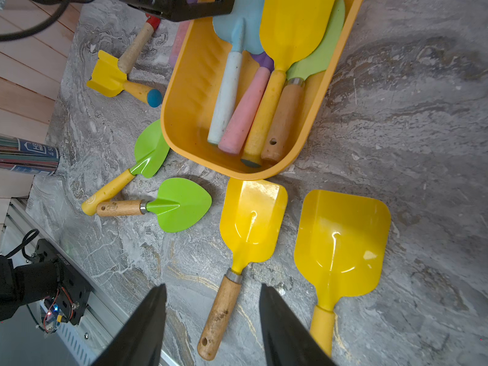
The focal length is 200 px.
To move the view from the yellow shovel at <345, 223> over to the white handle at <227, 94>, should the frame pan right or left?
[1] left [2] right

[1]

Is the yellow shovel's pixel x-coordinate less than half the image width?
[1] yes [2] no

[2]

